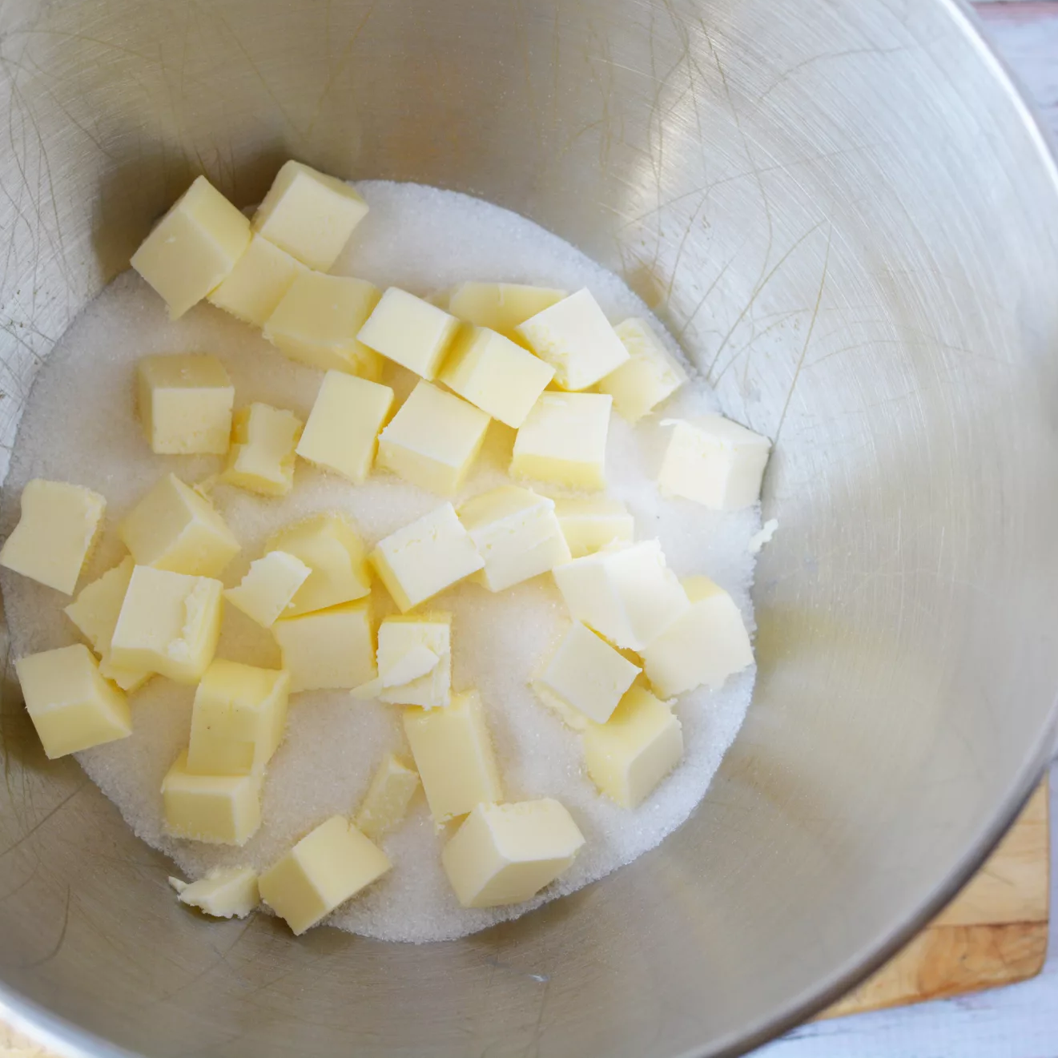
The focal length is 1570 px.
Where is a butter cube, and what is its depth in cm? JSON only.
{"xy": [510, 852], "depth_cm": 24.6}
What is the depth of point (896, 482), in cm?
25.7
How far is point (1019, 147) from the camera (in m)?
0.227
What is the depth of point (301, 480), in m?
0.281
